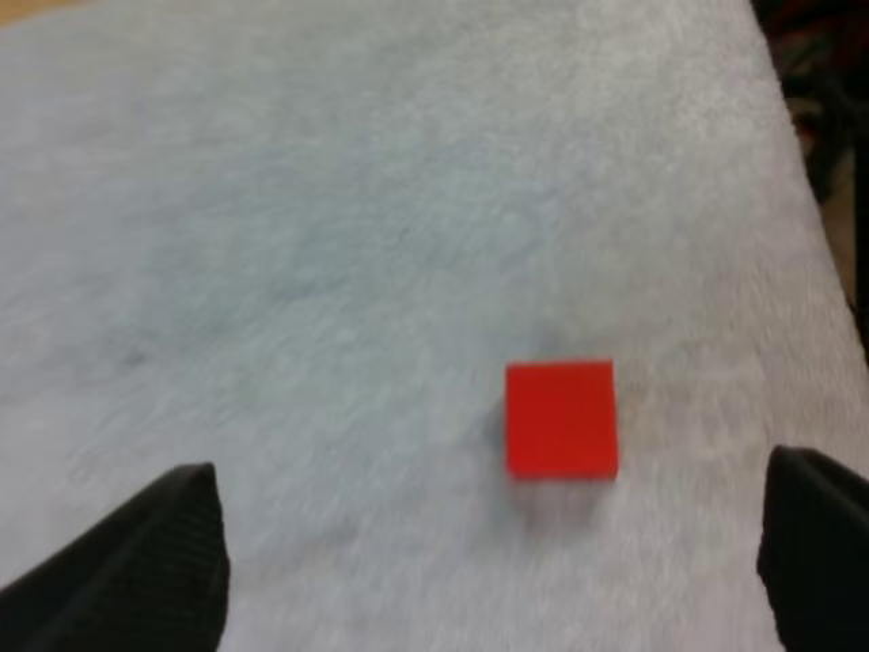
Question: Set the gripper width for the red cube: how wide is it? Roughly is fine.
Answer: Best guess: 4 cm.

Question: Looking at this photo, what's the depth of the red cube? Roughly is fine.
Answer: The depth is 29 cm.

